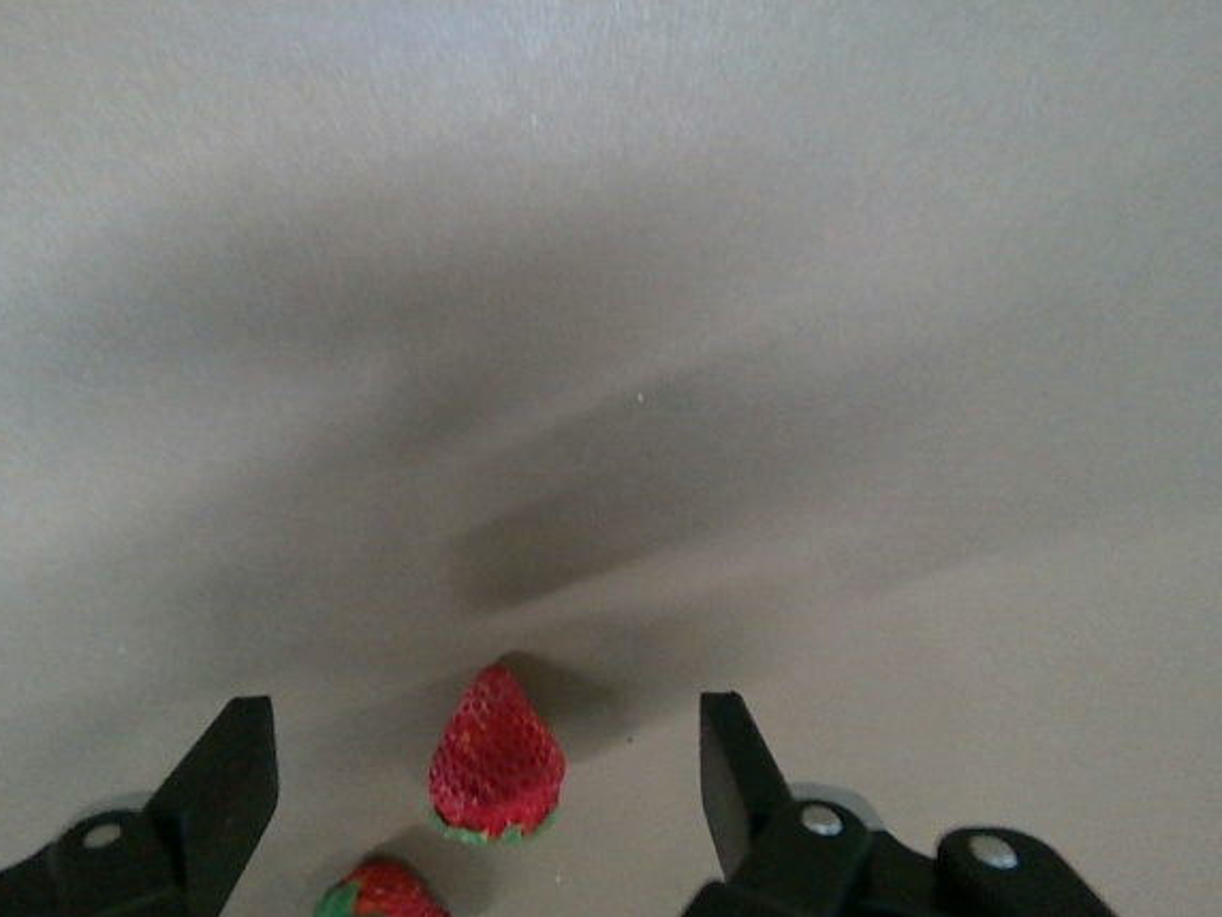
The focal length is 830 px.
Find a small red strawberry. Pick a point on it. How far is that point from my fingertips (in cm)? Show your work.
Where the fingertips would meet: at (489, 712), depth ≈ 16.4 cm
Small red strawberry: at (498, 770), depth ≈ 18.4 cm
Ahead = object depth - fingertip depth = 18.4 - 16.4 = 2.0 cm
Right of the fingertips ≈ 0.1 cm
Down from the fingertips ≈ 2.1 cm
Total distance = √(ahead² + right² + down²) = √(2.0² + 0.1² + 2.1²) = 2.9 cm
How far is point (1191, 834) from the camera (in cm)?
21.9
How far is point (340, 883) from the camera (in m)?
0.212
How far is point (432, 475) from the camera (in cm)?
17.9
